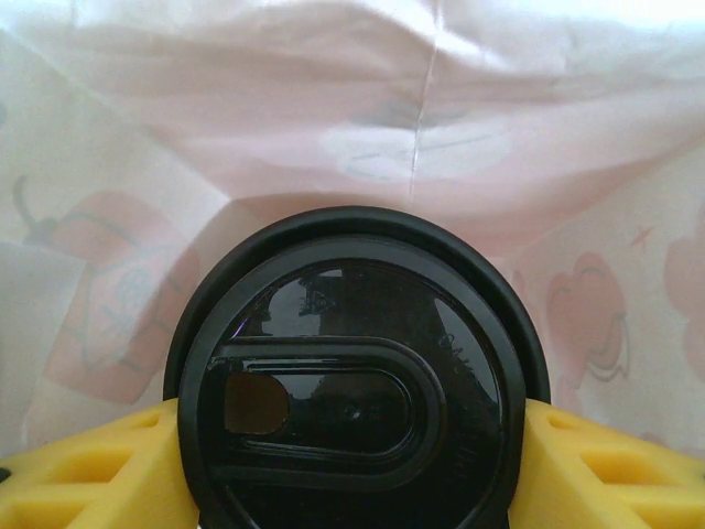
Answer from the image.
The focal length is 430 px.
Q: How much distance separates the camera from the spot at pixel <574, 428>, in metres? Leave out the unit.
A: 0.079
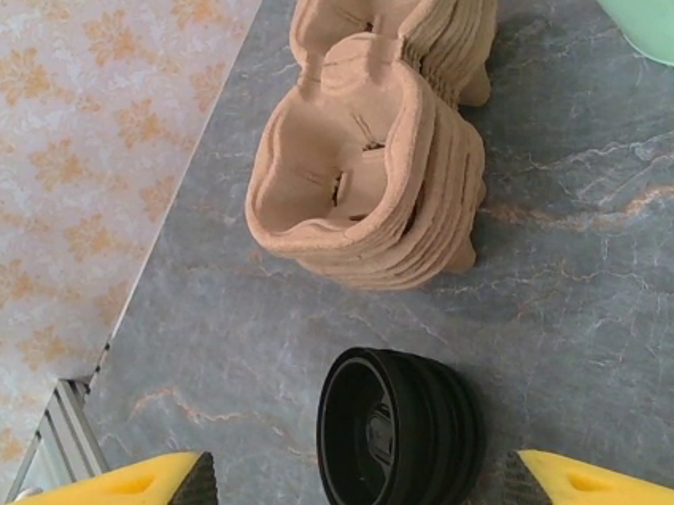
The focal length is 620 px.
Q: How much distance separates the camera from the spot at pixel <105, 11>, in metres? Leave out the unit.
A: 0.626
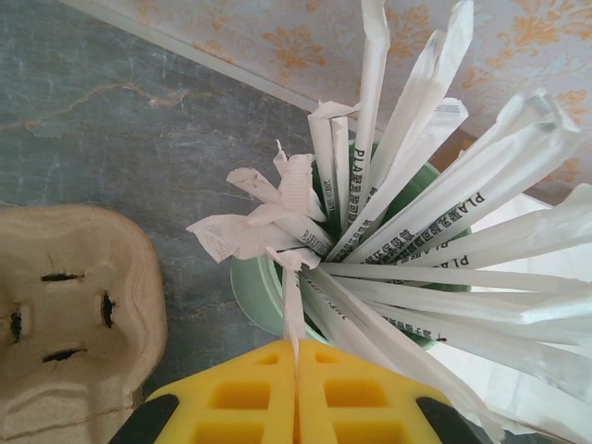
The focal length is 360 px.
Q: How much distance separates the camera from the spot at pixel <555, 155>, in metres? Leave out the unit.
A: 0.137
